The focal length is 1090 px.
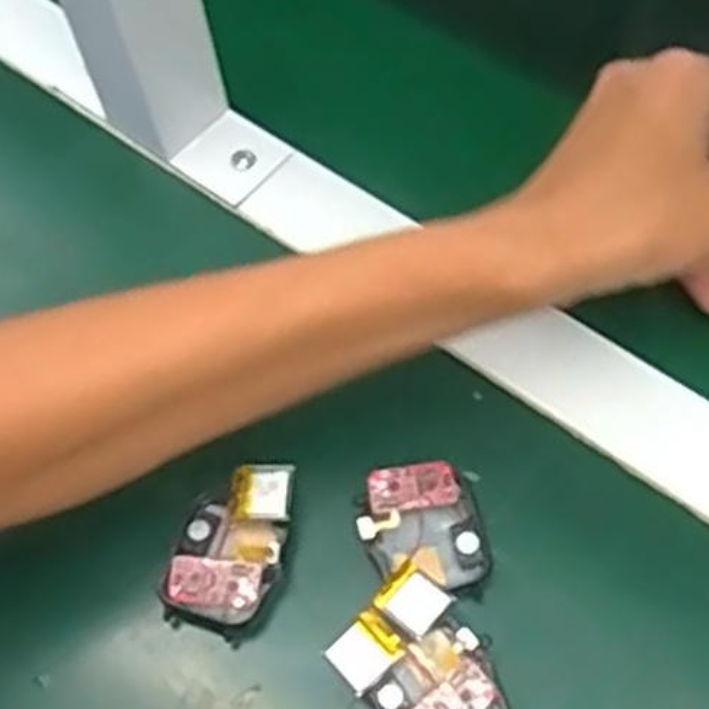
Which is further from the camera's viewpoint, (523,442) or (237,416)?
(523,442)

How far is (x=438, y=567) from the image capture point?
383 mm

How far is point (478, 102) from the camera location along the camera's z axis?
565 millimetres

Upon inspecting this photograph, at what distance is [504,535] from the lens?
390mm

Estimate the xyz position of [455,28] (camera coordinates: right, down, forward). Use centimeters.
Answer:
(5.2, -16.8, 55.2)

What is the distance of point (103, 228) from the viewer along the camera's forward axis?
483 millimetres

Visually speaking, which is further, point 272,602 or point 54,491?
point 272,602

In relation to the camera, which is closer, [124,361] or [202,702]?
[124,361]

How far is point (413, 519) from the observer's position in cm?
38.2

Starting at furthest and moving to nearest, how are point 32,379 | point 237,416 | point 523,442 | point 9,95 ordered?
point 9,95 > point 523,442 > point 237,416 > point 32,379

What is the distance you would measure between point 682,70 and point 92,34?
0.761 ft

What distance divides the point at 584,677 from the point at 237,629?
11.6 centimetres

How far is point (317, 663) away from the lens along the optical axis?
0.372 meters

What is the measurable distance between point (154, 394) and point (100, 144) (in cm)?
19.8

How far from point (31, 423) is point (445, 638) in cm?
14.9

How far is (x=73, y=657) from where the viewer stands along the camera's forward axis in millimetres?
380

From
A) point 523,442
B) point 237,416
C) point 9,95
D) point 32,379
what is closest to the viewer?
point 32,379

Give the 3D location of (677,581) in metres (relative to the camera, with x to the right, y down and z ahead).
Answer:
(0.110, 0.077, 0.373)

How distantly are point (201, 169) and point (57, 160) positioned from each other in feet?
0.226

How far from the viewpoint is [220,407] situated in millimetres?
354

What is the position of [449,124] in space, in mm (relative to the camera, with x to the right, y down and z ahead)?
(50, -121, 568)

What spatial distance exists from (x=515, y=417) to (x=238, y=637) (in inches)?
4.95

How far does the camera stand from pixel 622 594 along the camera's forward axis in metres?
0.374
